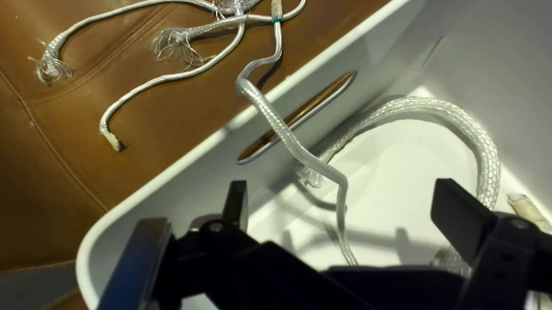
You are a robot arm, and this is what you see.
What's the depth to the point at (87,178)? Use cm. Approx. 35.1cm.
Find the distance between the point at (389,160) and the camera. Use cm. Approx. 32.6cm.
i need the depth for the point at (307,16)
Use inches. Approx. 15.3in.
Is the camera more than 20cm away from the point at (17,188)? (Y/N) Y.
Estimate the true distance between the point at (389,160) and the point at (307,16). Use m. Approx. 0.190m.
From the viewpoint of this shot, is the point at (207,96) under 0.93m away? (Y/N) Y.
